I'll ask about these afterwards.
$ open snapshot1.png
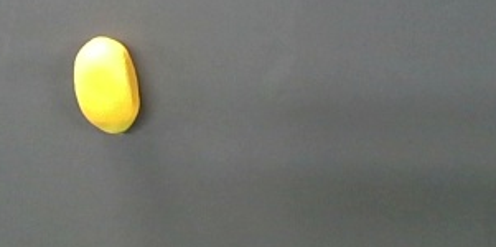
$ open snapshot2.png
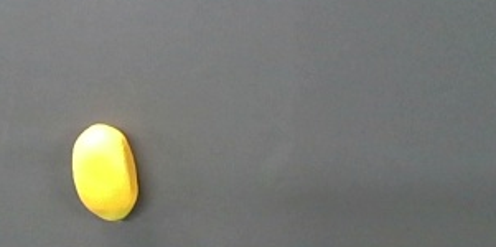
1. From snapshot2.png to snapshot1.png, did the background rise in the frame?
yes
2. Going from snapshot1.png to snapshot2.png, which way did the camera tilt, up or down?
up
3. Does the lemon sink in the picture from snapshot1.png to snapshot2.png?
yes
